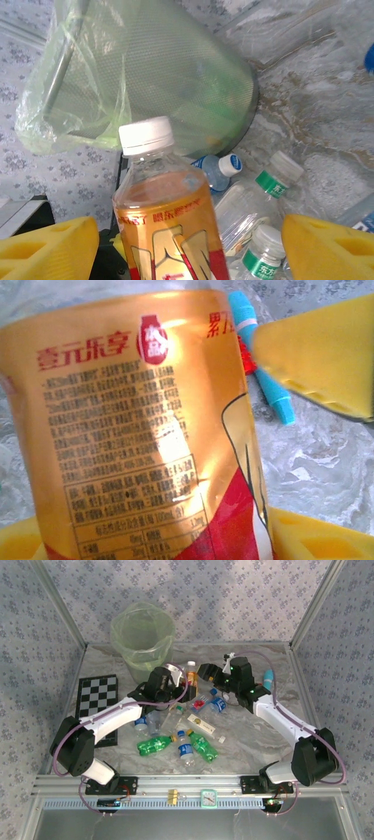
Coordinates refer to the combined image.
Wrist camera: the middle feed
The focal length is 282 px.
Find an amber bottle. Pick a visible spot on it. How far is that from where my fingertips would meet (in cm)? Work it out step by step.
Where the fingertips would meet: at (175, 521), depth: about 9.3 cm
Amber bottle: at (139, 437), depth: about 4.7 cm
Ahead = object depth - fingertip depth = 4.7 - 9.3 = -4.6 cm
Right of the fingertips: about -0.7 cm
Down from the fingertips: about -3.1 cm
Distance = sqrt(ahead^2 + right^2 + down^2) = sqrt((-4.6)^2 + (-0.7)^2 + (-3.1)^2) = 5.6 cm
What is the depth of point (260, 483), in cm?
6.2
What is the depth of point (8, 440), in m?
0.249
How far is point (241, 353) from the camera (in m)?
0.428
